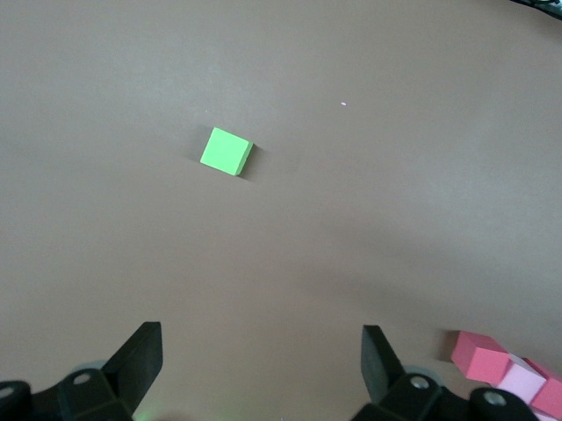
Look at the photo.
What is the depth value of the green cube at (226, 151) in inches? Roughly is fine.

21 inches

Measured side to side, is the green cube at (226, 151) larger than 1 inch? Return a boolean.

True

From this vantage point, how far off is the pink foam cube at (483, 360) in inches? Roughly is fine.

23 inches

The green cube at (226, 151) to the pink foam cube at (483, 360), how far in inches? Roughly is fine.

22 inches

